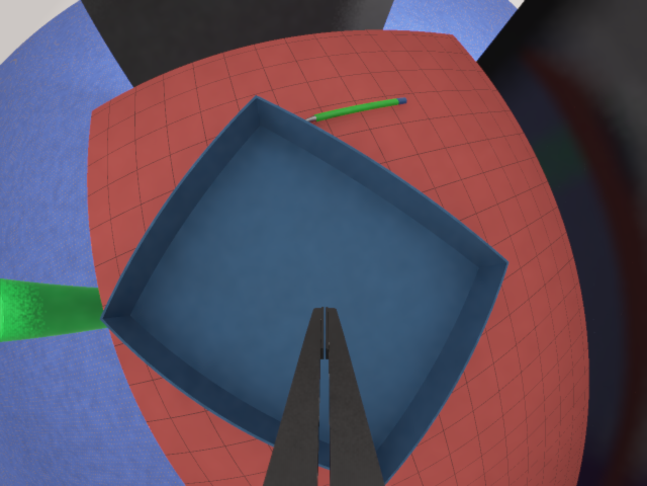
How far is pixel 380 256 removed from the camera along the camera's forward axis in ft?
0.738

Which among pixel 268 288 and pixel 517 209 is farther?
pixel 517 209

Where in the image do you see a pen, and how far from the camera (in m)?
(356, 109), 0.246 m

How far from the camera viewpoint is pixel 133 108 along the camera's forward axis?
8.87 inches

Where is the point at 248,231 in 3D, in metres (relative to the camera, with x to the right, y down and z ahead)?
(-0.063, -0.010, 0.215)

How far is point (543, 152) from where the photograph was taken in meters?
0.368

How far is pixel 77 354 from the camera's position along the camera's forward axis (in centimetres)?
83.6

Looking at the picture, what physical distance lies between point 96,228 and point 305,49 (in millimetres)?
315

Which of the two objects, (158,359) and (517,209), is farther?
(517,209)

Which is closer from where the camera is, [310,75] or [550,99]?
[310,75]

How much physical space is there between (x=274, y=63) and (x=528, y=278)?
0.394m

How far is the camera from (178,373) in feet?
0.539

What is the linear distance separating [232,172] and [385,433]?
280 millimetres

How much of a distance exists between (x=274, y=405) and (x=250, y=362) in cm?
4.3

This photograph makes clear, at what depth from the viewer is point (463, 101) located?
28.1 centimetres

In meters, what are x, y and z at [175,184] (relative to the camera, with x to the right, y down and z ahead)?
(-0.140, -0.055, 0.217)

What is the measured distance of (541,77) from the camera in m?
0.296

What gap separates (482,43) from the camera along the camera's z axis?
160.4cm

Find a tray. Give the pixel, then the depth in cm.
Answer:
[290, 255], 21.6 cm
